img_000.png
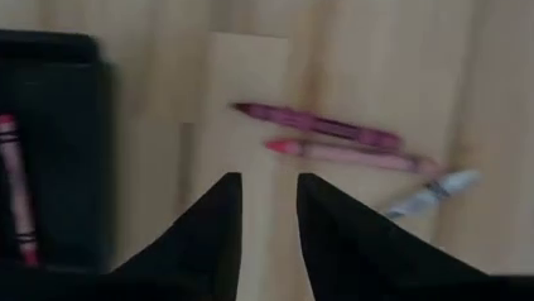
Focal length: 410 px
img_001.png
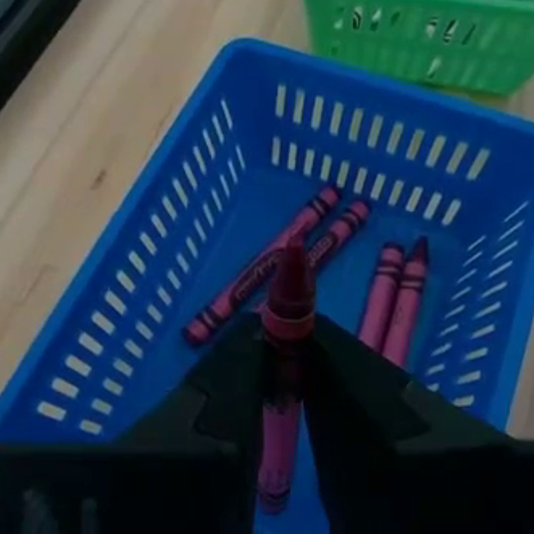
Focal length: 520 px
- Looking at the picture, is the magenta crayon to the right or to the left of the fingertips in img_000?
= right
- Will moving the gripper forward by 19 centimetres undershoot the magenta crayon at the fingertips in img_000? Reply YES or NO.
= NO
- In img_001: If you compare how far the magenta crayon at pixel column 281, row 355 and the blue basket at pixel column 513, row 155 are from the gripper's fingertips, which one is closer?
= magenta crayon
